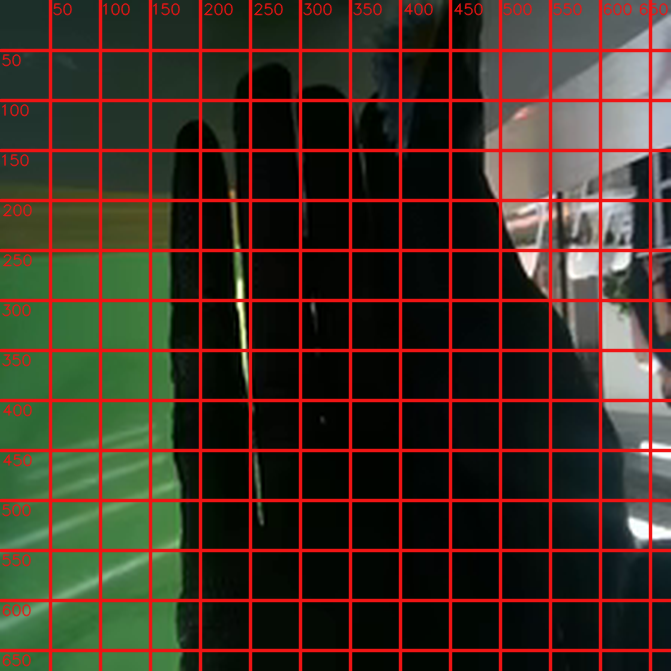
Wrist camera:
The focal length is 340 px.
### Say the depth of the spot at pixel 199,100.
15.2 cm, roughly.

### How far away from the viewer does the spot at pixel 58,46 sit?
I'd estimate 11.7 cm.

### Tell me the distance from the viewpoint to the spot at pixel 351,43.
Maybe 13.8 cm.

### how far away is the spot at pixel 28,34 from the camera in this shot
Somewhere near 11.2 cm.

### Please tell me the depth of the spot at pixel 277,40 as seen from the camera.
13.1 cm, roughly.

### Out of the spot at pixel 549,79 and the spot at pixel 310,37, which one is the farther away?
It's the spot at pixel 549,79.

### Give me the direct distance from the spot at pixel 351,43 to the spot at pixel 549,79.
Approximately 12.2 cm.

